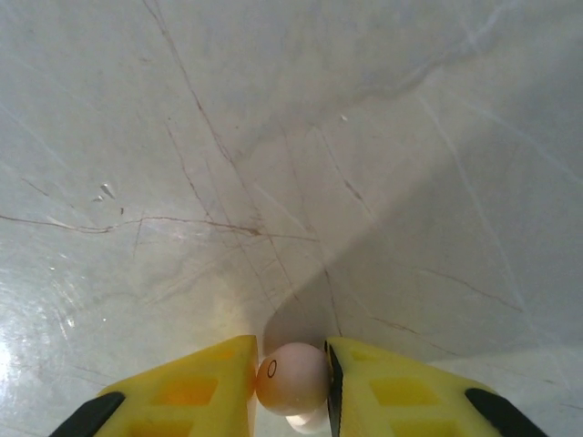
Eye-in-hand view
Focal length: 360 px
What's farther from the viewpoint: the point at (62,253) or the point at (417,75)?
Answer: the point at (62,253)
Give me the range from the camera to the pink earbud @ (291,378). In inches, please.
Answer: 3.2 inches
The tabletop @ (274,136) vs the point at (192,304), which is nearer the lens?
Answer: the tabletop @ (274,136)
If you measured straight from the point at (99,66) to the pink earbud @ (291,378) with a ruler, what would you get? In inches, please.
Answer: 3.0 inches
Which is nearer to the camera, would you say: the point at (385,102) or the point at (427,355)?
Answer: the point at (385,102)
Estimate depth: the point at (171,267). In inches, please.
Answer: 3.4 inches
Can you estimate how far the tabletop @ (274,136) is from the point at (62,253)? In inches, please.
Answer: 2.5 inches
